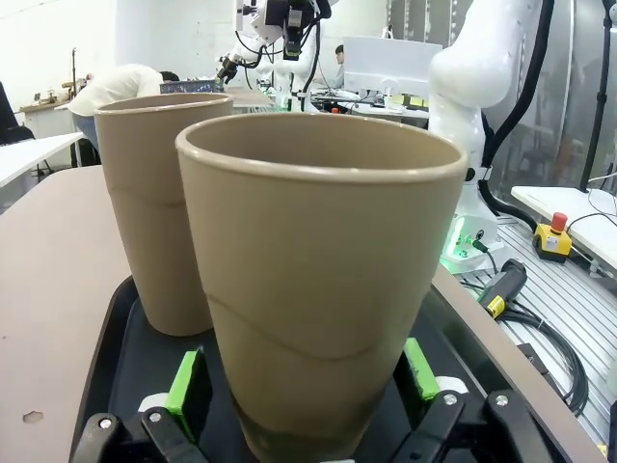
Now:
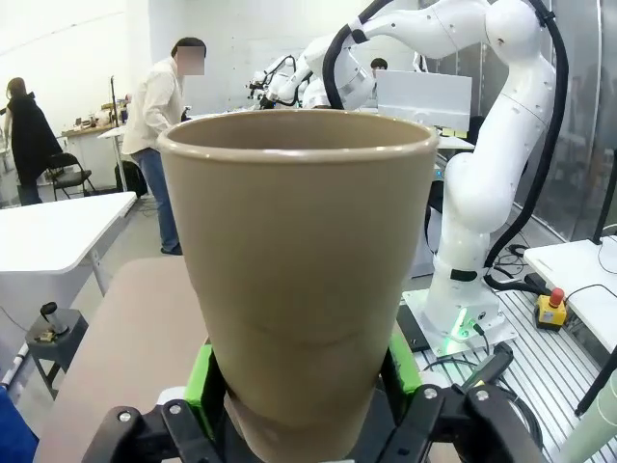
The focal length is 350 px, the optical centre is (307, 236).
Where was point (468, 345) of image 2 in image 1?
[468, 267]
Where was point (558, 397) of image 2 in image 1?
[588, 328]
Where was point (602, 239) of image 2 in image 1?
[588, 189]
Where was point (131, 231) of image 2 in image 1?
hidden
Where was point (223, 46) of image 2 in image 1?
[189, 31]
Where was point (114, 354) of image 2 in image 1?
[9, 241]
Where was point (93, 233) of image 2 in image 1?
[28, 159]
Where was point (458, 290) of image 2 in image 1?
hidden
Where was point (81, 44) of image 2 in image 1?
[48, 20]
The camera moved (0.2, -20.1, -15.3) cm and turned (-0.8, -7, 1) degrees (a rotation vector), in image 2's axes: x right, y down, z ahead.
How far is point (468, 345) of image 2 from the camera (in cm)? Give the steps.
Same point in image 1: (468, 267)
Lens distortion: too large to triangulate
Estimated depth: about 69.2 cm
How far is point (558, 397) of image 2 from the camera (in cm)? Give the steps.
Same point in image 1: (588, 328)
Lens distortion: too large to triangulate
Estimated depth: about 54.3 cm
